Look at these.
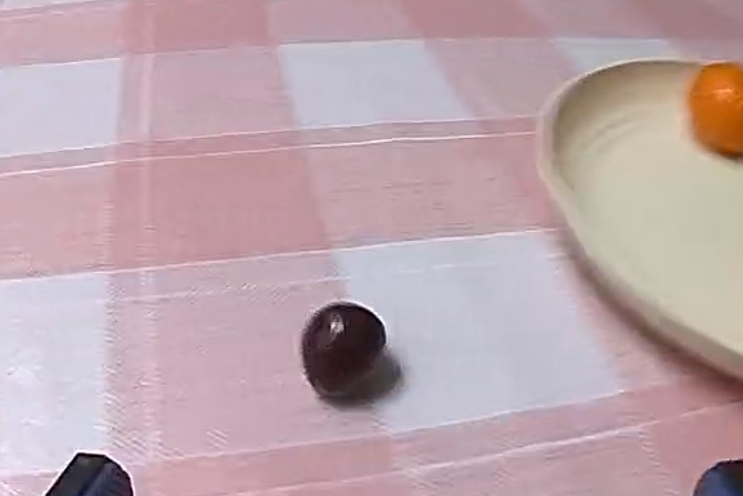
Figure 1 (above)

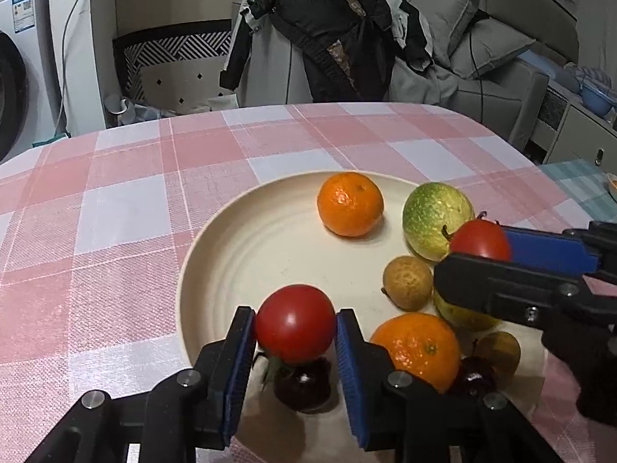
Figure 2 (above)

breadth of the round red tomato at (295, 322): 28 mm
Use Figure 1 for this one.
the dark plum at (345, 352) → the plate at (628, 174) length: 154 mm
